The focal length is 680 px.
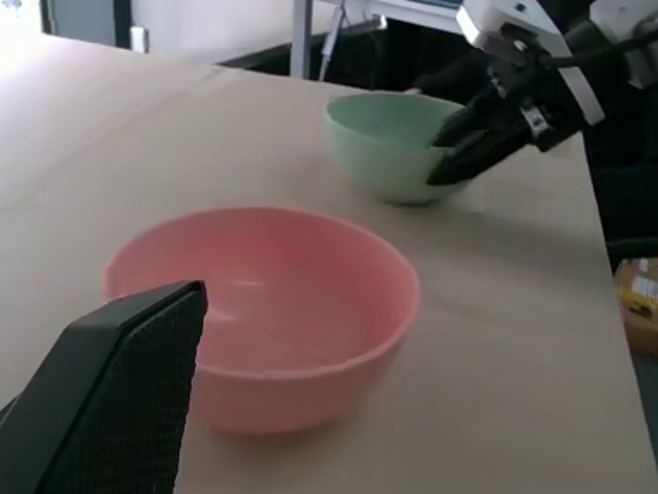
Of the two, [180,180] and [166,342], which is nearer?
[166,342]

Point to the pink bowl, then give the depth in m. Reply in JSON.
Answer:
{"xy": [264, 318], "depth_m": 0.339}

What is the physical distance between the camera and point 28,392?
7.0 centimetres

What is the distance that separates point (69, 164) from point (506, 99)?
307mm

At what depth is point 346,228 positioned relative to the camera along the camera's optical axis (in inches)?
13.70

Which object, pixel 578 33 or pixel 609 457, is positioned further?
pixel 578 33

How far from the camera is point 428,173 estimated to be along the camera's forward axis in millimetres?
456

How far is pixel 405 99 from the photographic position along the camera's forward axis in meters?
0.557

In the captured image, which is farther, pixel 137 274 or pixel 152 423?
pixel 137 274

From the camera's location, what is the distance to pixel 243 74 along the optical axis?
2.495ft

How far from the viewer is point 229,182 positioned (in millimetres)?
492

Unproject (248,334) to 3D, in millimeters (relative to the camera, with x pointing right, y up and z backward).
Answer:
(-38, -42, -329)

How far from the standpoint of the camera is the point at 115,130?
56.2cm

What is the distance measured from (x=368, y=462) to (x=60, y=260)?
0.210m

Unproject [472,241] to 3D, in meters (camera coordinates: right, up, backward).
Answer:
(0.095, 0.003, -0.443)

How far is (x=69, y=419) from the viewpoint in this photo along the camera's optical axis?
0.214 ft

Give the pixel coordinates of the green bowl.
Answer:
(387, 142)

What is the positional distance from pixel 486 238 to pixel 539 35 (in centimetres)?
13.5

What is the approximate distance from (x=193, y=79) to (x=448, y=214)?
0.371 metres
